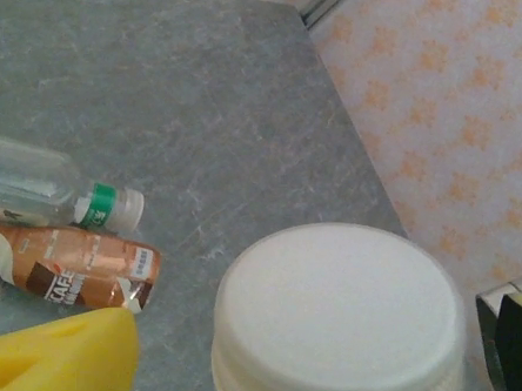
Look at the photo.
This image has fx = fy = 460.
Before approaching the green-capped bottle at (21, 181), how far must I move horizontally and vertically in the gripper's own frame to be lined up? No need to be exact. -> You'd move 23 centimetres to the left and 11 centimetres down.
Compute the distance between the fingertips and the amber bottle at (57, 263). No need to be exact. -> 32 centimetres in a straight line.
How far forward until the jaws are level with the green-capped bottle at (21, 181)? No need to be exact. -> 23 centimetres more.
